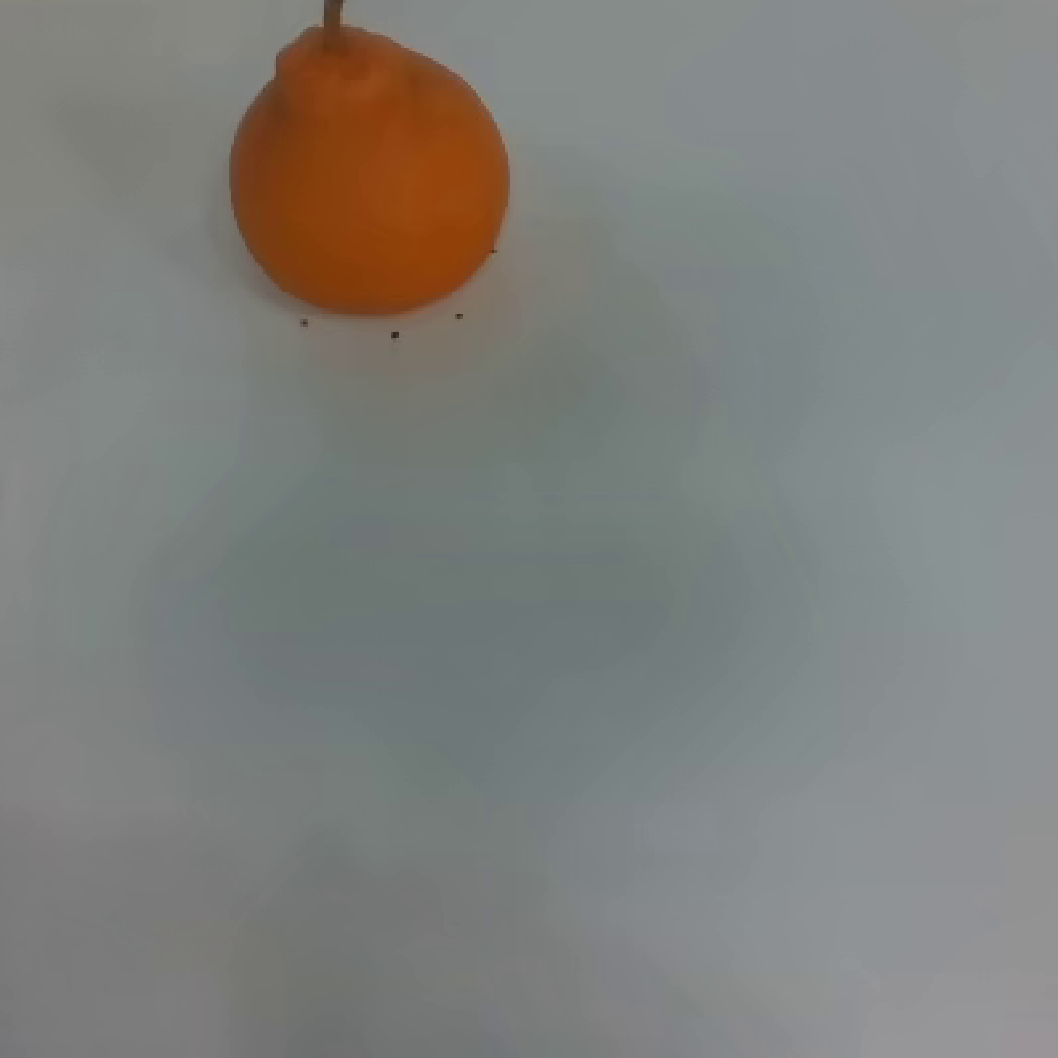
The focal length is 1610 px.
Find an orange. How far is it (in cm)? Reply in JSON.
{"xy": [368, 171], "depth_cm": 46.5}
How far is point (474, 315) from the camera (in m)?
0.503
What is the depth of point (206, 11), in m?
0.608
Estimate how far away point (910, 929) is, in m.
0.375
